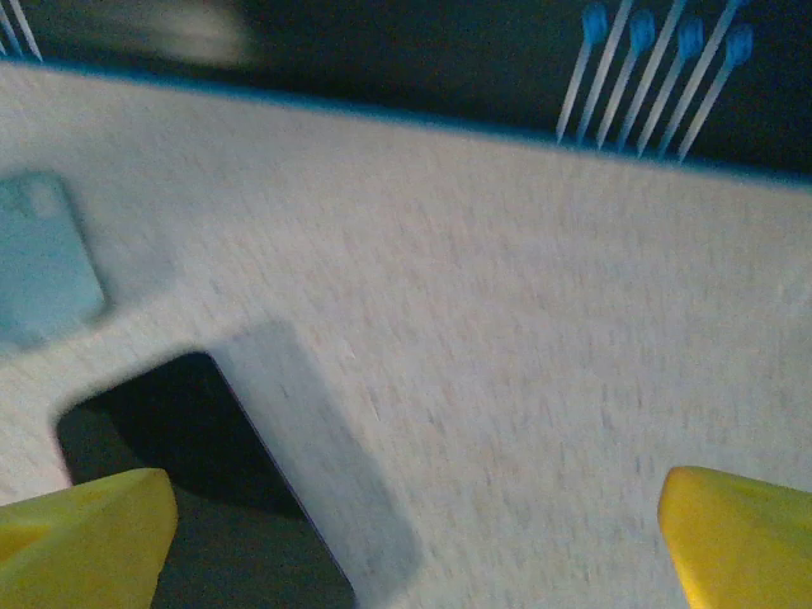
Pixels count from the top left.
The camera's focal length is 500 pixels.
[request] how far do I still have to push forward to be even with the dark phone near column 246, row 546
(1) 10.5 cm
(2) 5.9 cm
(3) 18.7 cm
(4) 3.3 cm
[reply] (2)
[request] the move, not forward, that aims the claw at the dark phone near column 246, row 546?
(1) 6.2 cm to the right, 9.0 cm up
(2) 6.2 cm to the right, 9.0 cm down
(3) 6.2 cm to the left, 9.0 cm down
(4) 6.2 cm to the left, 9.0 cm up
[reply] (3)
